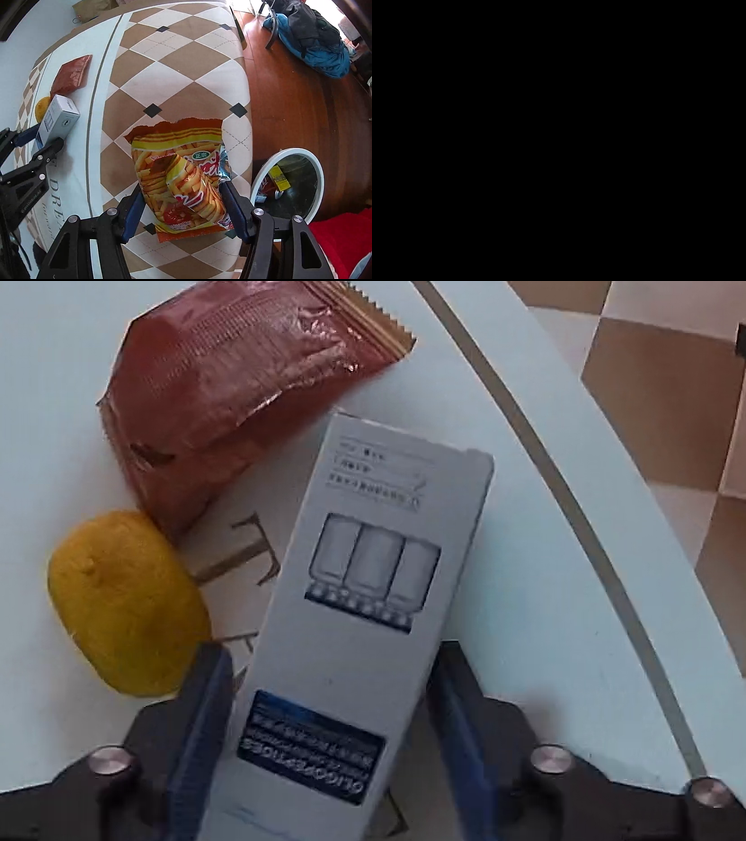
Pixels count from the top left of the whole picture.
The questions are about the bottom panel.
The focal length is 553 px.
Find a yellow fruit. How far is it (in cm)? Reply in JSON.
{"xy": [126, 601], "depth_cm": 12.6}
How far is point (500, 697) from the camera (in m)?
0.125
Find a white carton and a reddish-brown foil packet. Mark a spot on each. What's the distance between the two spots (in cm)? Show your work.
White carton: pixel (356, 666), depth ≈ 10.0 cm
Reddish-brown foil packet: pixel (237, 360), depth ≈ 13.7 cm
Gap in the image plane ≈ 7.4 cm
Depth gap = 13.7 - 10.0 = 3.7 cm
Distance = √(gap in the image plane² + depth gap²) = √(7.4² + 3.7²) = 8.3 cm
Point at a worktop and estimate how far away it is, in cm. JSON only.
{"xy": [558, 604], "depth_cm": 12.6}
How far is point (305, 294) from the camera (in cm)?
14.5
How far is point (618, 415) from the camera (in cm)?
13.1
